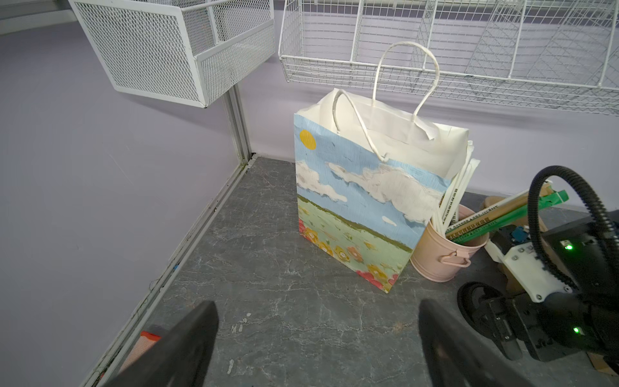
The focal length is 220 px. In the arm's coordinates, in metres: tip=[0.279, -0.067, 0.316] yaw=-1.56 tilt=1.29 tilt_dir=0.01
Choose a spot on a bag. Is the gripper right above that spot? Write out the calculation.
Bag: at (379, 162)
Going straight down, the gripper lands: below the picture
Offset right in the picture ~ 0.078 m
Offset up in the picture ~ 0.167 m
Picture right, in the arm's axes = (cos(yaw), sin(yaw)) = (cos(-1.56), sin(-1.56)) = (0.011, -1.000)
Picture up, in the arm's axes = (-sin(yaw), cos(yaw)) = (1.000, 0.011)
Move = offset right * picture right + offset up * picture up = 0.078 * (0.011, -1.000) + 0.167 * (1.000, 0.011) = (0.168, -0.076) m
New position = tip + move = (0.279, -0.067) + (0.168, -0.076) = (0.447, -0.143) m
Length of the move = sqrt(0.168**2 + (-0.076)**2) = 0.184 m
Lined up (within 0.02 m)? 0.184 >= 0.02, so no
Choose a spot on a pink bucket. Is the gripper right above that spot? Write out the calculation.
Pink bucket: at (439, 257)
Going straight down, the gripper lands: below the picture
Offset right in the picture ~ 0.230 m
Offset up in the picture ~ 0.170 m
Picture right, in the arm's axes = (cos(yaw), sin(yaw)) = (cos(-1.56), sin(-1.56)) = (0.011, -1.000)
Picture up, in the arm's axes = (-sin(yaw), cos(yaw)) = (1.000, 0.011)
Move = offset right * picture right + offset up * picture up = 0.230 * (0.011, -1.000) + 0.170 * (1.000, 0.011) = (0.173, -0.228) m
New position = tip + move = (0.279, -0.067) + (0.173, -0.228) = (0.452, -0.295) m
Length of the move = sqrt(0.173**2 + (-0.228)**2) = 0.286 m
Lined up (within 0.02 m)? 0.286 >= 0.02, so no
